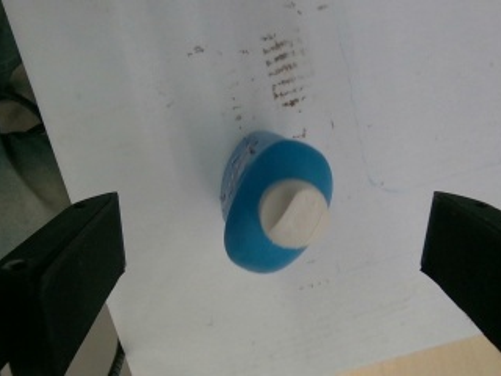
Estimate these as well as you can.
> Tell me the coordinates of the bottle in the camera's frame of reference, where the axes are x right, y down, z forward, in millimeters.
(18, 1, 170)
